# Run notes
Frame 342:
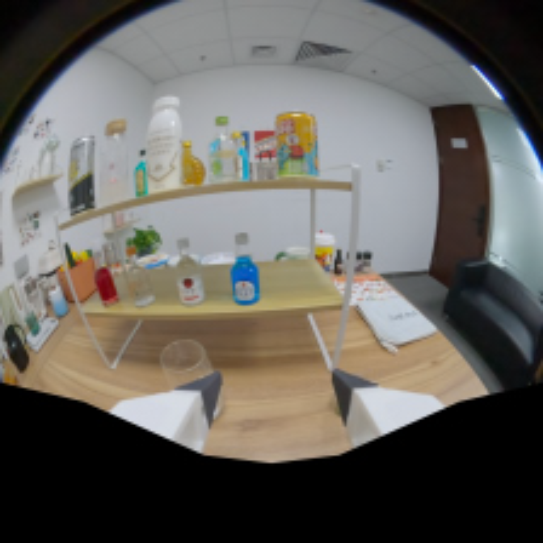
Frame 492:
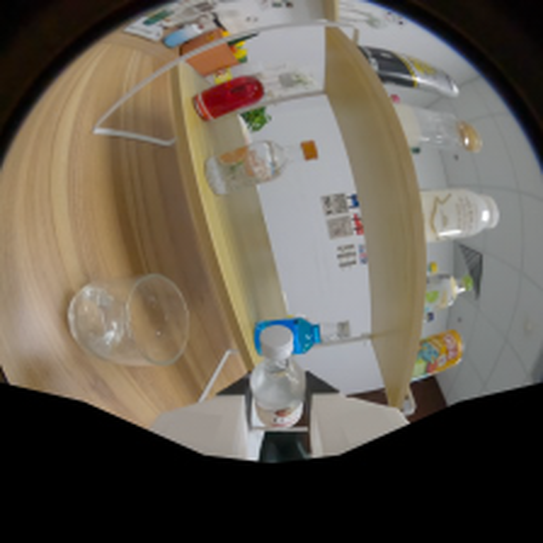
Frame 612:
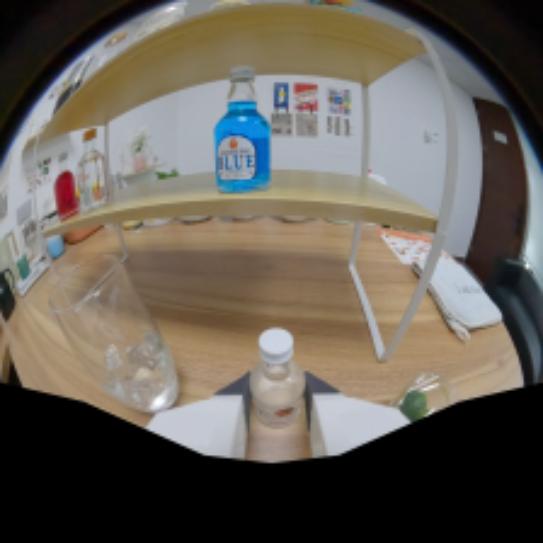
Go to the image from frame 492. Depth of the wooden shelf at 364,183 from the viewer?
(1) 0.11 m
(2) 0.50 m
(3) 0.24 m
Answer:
(3)
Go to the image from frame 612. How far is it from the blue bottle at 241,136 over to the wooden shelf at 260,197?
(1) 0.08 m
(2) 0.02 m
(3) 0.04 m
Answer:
(3)
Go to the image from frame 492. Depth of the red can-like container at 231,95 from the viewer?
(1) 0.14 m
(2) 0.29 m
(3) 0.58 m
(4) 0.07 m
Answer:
(1)
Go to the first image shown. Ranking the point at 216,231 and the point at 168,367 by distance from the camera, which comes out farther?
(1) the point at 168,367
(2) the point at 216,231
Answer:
(2)
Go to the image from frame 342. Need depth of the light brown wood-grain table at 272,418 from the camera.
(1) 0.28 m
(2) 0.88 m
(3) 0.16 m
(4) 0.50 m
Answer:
(1)
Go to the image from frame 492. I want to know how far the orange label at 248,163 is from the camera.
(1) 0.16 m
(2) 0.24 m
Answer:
(1)
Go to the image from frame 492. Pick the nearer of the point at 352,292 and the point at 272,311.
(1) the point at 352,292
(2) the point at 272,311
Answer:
(2)
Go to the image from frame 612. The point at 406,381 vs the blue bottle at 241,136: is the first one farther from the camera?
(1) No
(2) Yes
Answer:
(2)
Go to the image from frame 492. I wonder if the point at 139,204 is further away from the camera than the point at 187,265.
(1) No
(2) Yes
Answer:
(1)
